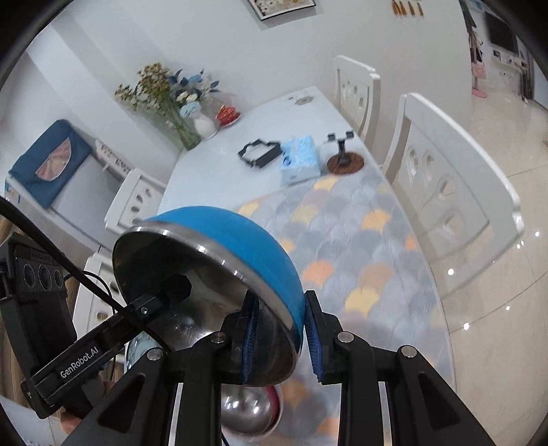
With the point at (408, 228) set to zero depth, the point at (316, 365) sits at -0.248 m.
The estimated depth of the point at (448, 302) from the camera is 0.290 m.
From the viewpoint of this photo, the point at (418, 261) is 0.287 m away.
